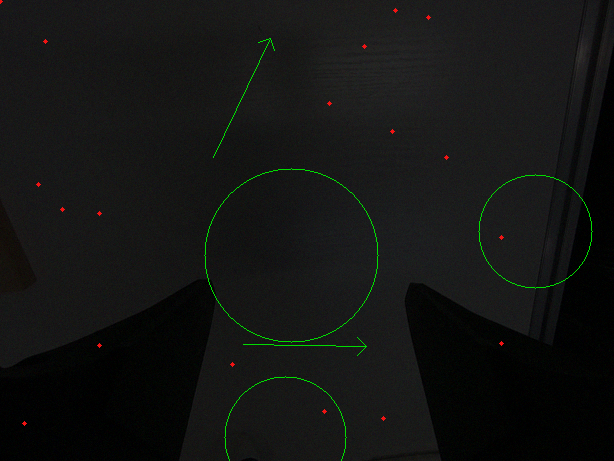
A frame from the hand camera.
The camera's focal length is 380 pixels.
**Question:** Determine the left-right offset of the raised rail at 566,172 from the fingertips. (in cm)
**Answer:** right: 19.0

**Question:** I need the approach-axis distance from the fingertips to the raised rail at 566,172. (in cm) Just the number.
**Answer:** 13.2

